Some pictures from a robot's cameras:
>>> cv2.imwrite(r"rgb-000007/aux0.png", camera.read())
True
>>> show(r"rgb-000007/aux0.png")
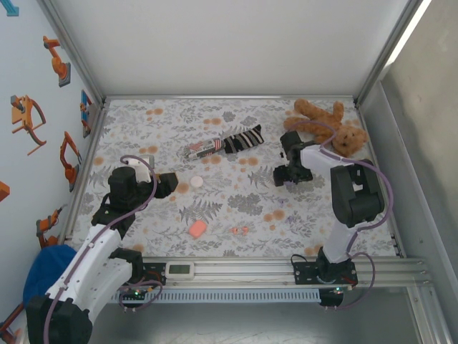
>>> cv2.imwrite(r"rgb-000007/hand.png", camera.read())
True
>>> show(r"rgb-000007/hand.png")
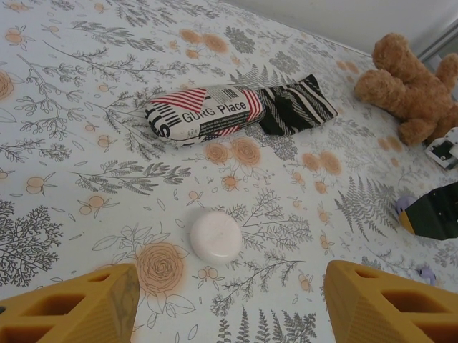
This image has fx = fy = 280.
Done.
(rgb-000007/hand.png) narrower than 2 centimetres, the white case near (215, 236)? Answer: No.
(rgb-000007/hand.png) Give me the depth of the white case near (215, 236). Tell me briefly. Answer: Roughly 25.2 centimetres.
